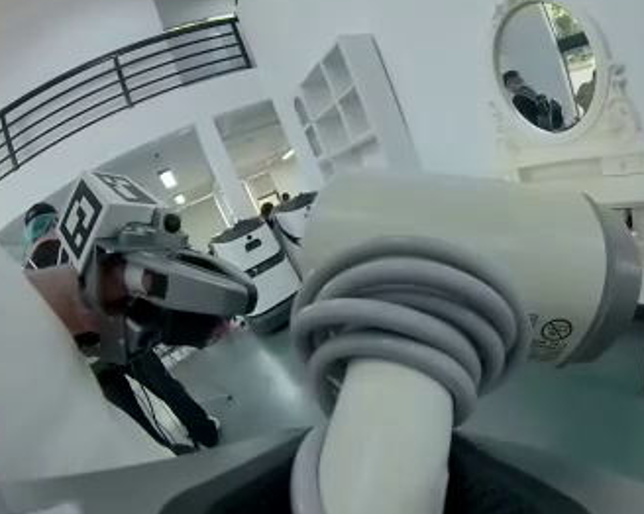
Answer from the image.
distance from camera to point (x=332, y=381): 9 cm
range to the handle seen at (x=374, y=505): 6 cm
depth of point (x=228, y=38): 356 cm
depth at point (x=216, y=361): 297 cm
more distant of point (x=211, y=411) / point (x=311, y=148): Point (x=311, y=148)
